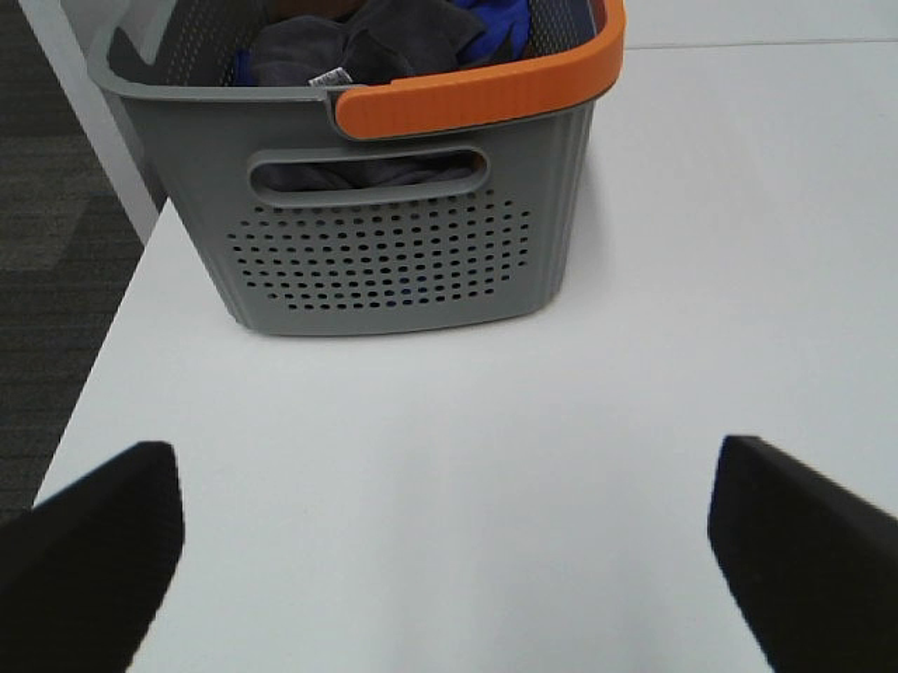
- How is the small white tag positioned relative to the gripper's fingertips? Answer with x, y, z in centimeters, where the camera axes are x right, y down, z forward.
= (-7.4, -19.4, 35.9)
